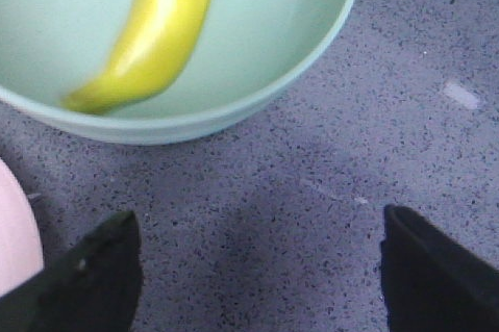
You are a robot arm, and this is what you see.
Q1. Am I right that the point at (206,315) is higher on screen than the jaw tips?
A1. no

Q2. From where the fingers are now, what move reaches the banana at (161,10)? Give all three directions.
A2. 45 mm left / 36 mm up / 155 mm forward

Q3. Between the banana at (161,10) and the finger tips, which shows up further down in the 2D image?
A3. the finger tips

